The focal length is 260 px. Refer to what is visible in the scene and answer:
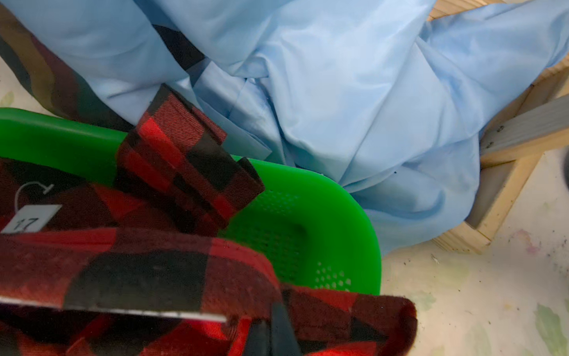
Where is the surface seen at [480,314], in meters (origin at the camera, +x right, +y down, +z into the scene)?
(0.204, 0.132, 0.302)

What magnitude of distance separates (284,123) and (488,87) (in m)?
0.225

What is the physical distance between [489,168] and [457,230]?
0.296 ft

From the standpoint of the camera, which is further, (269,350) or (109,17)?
(109,17)

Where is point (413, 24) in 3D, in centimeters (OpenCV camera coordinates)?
(10.0, -11.3, 21.0)

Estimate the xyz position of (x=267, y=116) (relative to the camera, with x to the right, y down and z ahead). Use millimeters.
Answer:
(-17, -54, 246)

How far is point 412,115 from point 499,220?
0.119m

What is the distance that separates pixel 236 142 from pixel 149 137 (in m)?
0.079

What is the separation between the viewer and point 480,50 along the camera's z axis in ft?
0.968

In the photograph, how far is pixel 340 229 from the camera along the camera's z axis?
23.2 cm

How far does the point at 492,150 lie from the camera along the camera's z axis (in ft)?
0.938

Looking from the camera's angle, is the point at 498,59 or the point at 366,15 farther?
the point at 498,59

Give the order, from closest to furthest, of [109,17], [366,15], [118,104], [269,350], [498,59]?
1. [269,350]
2. [109,17]
3. [118,104]
4. [366,15]
5. [498,59]

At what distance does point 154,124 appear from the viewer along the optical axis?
18.8 centimetres

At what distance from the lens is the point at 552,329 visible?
30.7 centimetres

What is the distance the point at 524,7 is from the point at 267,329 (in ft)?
1.197

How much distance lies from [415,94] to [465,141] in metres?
0.081

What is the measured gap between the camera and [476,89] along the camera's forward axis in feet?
0.953

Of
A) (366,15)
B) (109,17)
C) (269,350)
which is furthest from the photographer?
(366,15)

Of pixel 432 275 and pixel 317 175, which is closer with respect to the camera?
pixel 317 175

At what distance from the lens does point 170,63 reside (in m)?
0.172

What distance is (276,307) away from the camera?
0.300 ft

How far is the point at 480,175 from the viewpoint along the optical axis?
11.89 inches
